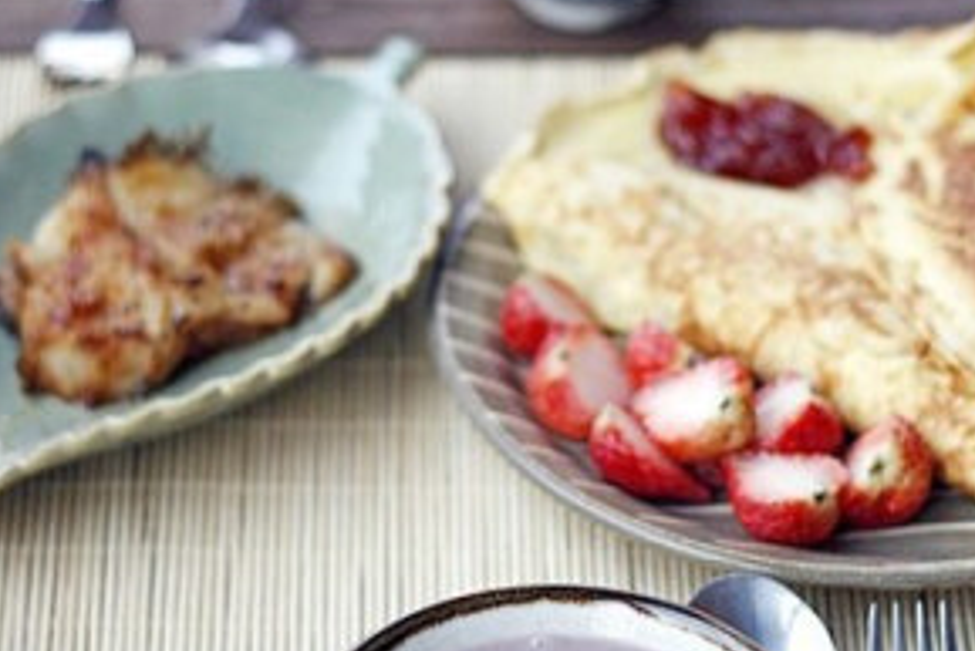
3 inches wide hole, the halved strawberry near (700, 409) pass or not
Answer yes or no. -> Yes.
Please give distance of the pan-fried fish fillet near (156, 271) from the folded crepe near (885, 271). -> ~7.8 inches.
